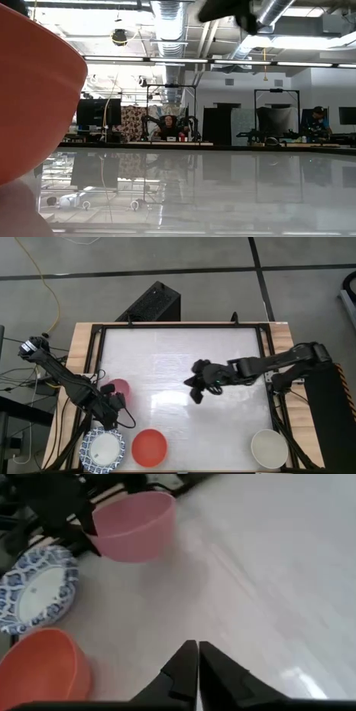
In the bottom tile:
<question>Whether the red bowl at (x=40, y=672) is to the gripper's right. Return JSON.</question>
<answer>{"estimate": false}</answer>
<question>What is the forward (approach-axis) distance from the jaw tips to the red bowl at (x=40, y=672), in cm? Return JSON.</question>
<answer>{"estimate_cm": 23.8}</answer>
